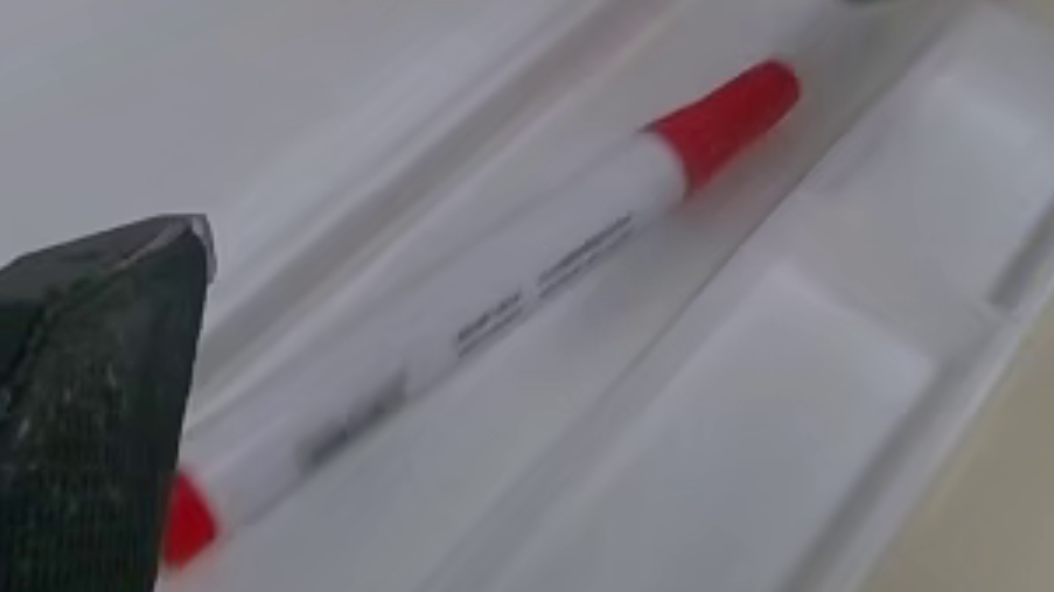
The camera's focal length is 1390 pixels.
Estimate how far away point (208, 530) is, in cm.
18.5
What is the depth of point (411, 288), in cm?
21.3
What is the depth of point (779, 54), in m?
0.259
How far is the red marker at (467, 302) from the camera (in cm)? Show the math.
Real size ≈ 1.4 cm
Edge pixels: (440, 265), (494, 338)
Size in the image = sqrt((494 - 440)^2 + (338 - 265)^2) = 91 px
Distance = focal length * real size / size in the image = 1390 * 1.4 / 91 = 21.4 cm
